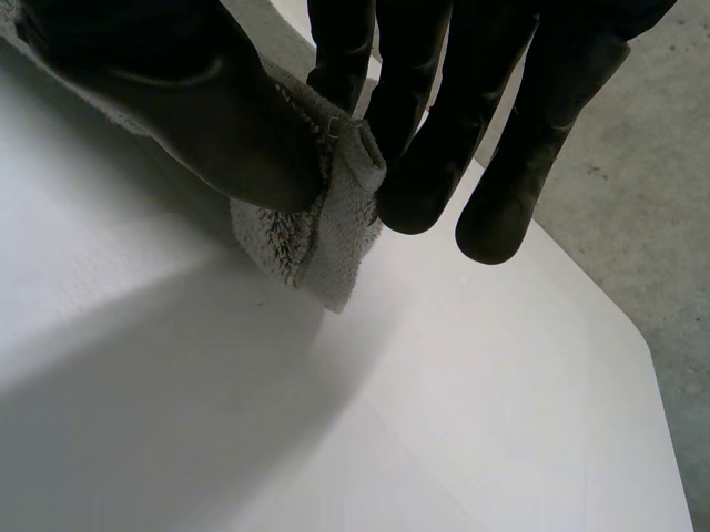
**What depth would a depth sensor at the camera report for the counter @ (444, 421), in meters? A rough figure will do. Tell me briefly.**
Its depth is about 0.23 m.

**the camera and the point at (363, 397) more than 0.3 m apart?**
no

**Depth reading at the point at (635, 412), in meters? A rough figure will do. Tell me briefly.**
It's roughly 0.42 m from the lens.

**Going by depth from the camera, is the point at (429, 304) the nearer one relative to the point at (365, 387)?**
no

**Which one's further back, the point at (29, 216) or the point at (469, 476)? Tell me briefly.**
Looks like the point at (469, 476).

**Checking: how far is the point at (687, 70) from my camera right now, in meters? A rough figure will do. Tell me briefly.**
It's roughly 0.53 m from the lens.

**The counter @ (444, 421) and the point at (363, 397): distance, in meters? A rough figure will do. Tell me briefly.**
approx 0.05 m

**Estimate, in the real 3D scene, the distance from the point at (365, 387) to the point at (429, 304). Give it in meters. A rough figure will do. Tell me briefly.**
I'd say 0.10 m.

